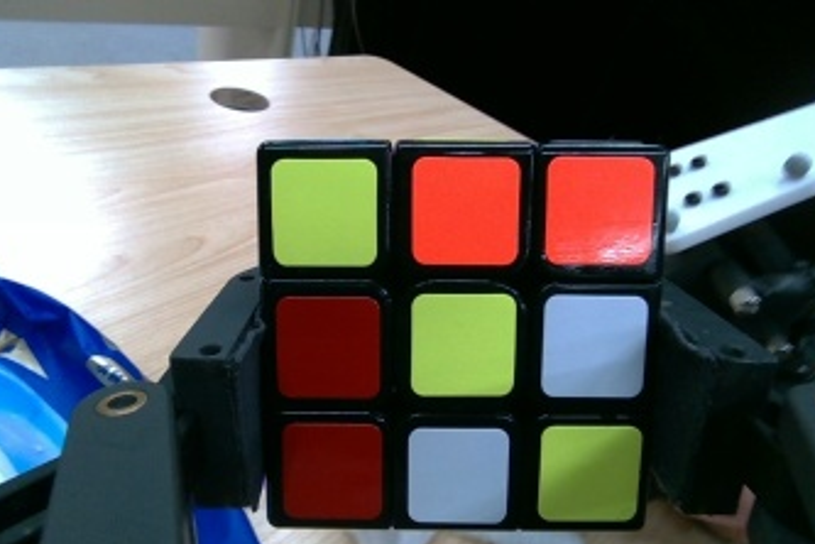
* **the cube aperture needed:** 5.9 cm
